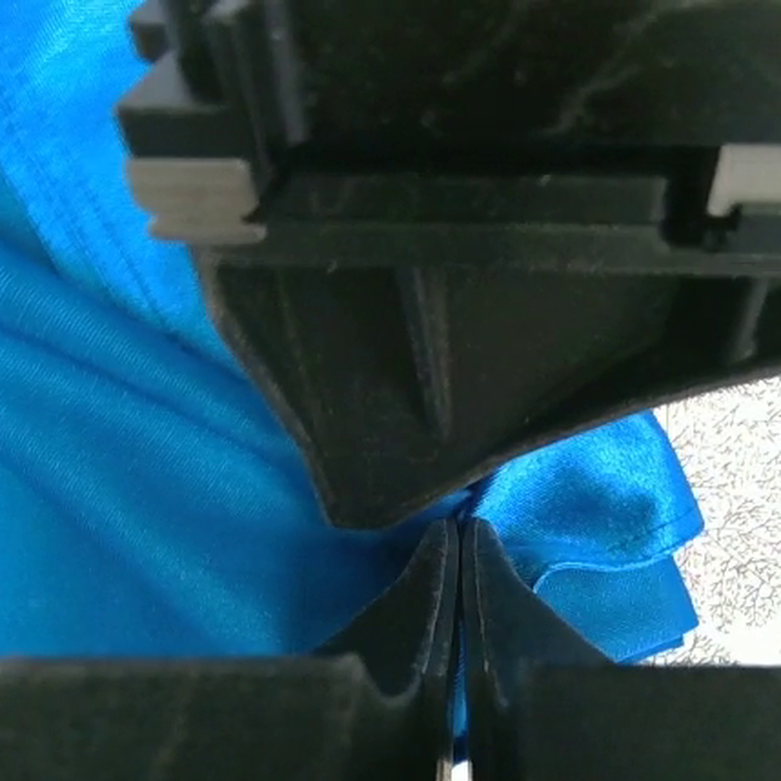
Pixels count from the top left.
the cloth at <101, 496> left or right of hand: left
